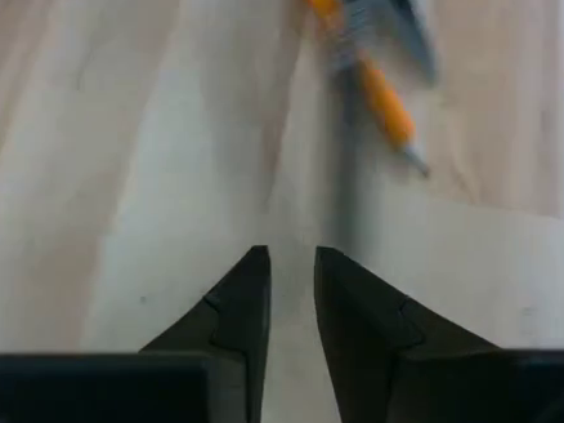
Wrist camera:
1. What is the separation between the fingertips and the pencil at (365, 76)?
The pencil at (365, 76) is 6.8 cm away.
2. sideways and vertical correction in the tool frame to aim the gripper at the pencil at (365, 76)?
Move the gripper 2.4 cm to the right and 4.5 cm up.
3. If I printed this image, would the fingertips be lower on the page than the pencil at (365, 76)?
Yes.
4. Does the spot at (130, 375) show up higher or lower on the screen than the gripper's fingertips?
In the image, the spot at (130, 375) appears lower than the gripper's fingertips.
